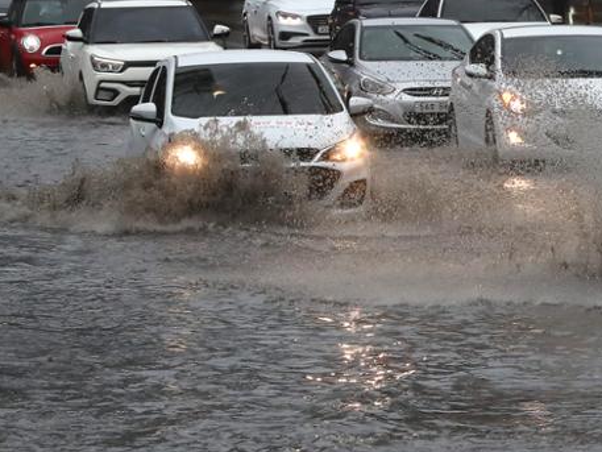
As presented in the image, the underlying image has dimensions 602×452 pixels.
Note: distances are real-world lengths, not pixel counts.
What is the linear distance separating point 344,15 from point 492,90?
46.7ft

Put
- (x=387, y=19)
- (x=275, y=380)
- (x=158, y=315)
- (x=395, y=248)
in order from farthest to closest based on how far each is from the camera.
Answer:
(x=387, y=19), (x=395, y=248), (x=158, y=315), (x=275, y=380)

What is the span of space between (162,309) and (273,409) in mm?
3325

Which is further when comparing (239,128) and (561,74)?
(561,74)

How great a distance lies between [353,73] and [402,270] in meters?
10.9

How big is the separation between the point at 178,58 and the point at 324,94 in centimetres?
149

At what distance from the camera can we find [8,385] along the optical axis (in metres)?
10.8

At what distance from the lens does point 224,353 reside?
1173cm

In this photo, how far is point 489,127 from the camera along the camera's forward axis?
861 inches

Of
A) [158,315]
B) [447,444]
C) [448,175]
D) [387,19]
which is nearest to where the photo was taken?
[447,444]

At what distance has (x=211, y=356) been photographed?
1164cm

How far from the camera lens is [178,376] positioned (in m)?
11.0

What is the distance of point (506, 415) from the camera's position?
9867 mm

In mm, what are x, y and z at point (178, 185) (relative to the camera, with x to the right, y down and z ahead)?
(-980, -327, 17504)

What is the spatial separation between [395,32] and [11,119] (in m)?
6.25

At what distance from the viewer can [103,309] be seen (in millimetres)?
13447

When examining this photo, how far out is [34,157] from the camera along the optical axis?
80.3ft

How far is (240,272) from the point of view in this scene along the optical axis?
15.0 meters

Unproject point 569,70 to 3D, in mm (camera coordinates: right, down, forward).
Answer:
(2655, -1536, 21603)

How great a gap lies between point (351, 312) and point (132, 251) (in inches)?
141

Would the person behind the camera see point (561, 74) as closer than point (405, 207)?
No

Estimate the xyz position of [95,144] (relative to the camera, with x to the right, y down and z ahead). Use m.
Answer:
(-2.43, -0.96, 25.85)

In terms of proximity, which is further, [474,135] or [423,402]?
[474,135]
